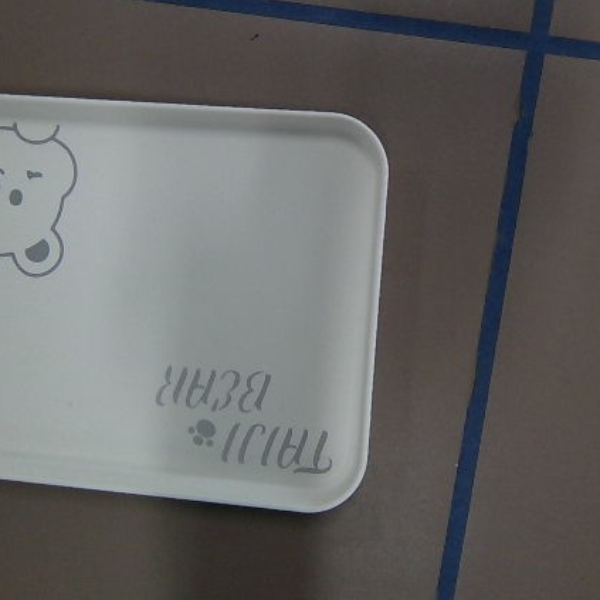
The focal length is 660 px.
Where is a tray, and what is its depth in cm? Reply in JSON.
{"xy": [124, 291], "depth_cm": 38.4}
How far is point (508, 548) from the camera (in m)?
0.368
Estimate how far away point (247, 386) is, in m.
0.378
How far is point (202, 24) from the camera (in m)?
0.383
